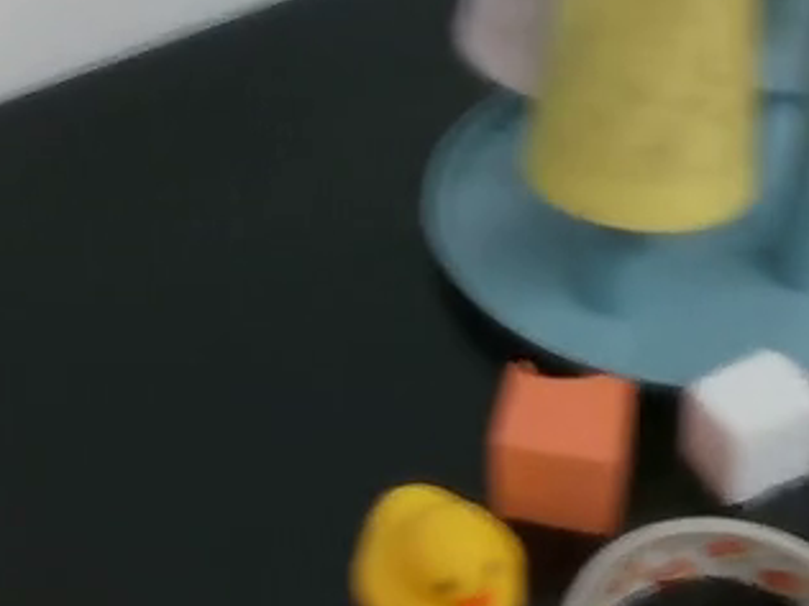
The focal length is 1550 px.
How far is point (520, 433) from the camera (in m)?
0.465
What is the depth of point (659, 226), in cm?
49.3
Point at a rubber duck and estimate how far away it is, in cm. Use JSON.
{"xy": [436, 576], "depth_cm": 43.0}
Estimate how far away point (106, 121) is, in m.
0.651
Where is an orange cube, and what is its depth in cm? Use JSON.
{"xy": [561, 430], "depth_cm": 46.6}
